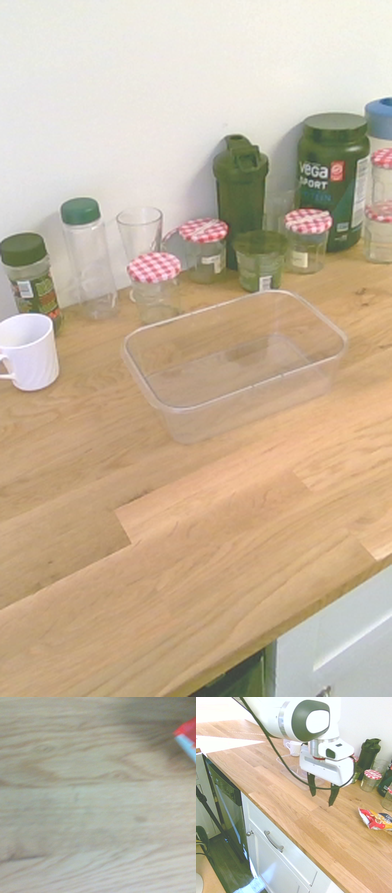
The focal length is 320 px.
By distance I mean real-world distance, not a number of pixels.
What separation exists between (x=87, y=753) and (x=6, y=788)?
0.07 metres

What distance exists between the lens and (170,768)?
29.3 cm

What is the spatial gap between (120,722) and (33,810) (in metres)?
0.10

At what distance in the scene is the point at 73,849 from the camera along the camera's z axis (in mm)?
259

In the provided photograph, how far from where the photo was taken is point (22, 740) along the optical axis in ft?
0.85

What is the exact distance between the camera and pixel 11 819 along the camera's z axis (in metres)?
0.25

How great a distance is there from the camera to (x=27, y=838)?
250mm

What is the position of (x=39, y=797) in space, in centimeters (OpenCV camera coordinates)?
(-4.7, 0.2, 25.7)

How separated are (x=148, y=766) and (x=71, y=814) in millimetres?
80

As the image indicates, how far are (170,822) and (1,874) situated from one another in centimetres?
14.8

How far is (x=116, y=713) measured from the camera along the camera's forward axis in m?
0.28

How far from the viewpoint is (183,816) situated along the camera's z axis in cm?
29.1

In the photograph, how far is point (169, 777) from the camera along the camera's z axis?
29.2 cm

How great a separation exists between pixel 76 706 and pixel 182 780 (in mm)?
113

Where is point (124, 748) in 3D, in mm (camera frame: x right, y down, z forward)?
(23, -39, 281)

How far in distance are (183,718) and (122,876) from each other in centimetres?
15.0

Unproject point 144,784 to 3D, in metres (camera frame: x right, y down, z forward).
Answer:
(0.040, -0.009, 0.285)

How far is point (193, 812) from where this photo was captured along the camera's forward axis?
11.59 inches
